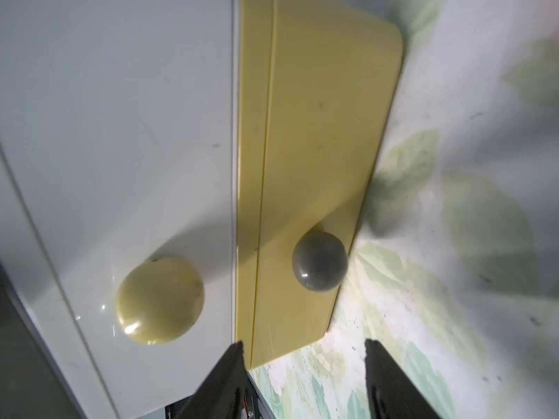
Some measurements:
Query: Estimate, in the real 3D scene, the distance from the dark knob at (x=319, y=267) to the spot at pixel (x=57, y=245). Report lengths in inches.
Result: About 3.8 inches
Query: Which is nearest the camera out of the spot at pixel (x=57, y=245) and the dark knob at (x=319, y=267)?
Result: The spot at pixel (x=57, y=245)
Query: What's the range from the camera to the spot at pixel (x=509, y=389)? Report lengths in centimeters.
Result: About 7.6 centimeters
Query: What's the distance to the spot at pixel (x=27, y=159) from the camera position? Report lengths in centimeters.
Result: About 7.0 centimeters
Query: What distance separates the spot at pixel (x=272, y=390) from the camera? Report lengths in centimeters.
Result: About 33.3 centimeters
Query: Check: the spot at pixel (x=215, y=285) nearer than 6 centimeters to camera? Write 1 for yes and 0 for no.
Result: 0
